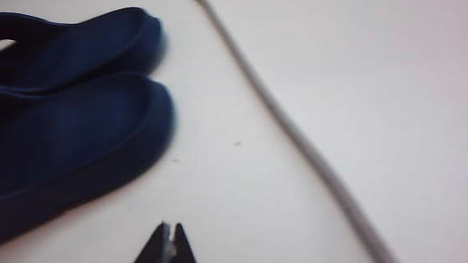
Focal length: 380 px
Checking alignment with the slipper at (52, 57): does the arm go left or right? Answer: It's left for the slipper at (52, 57).
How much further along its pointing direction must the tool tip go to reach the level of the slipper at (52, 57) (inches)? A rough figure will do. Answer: Approximately 9 in.
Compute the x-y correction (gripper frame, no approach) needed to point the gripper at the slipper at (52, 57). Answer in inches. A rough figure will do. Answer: It's 5 in to the left and 3 in down in the gripper's frame.
